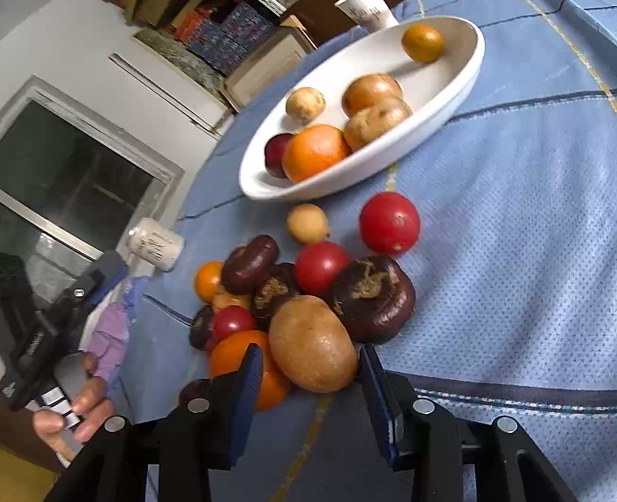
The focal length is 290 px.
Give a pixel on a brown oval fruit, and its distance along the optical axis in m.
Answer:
(312,342), 0.104 m

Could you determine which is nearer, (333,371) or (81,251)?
(333,371)

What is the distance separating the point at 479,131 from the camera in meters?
0.144

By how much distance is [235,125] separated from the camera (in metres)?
0.664

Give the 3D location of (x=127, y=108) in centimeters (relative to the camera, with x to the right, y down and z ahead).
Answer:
(-95.7, -78.2, 118.3)

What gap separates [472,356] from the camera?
9.4cm

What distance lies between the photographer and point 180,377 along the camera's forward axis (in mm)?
246

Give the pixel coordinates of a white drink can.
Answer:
[154, 244]

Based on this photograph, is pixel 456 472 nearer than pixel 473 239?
Yes

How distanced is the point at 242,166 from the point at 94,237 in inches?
52.97

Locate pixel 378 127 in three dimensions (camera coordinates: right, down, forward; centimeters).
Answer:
(3.9, -7.0, 14.9)

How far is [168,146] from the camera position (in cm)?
135.6

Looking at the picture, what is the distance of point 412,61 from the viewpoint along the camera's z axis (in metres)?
0.226

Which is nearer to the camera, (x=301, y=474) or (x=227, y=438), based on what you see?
(x=227, y=438)

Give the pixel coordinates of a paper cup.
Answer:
(367,6)

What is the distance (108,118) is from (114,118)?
0.118 feet

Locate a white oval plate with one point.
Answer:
(403, 145)

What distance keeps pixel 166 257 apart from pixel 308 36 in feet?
3.918

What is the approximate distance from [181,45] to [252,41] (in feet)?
1.623

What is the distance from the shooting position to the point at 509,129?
0.128m

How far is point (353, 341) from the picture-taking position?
0.402ft
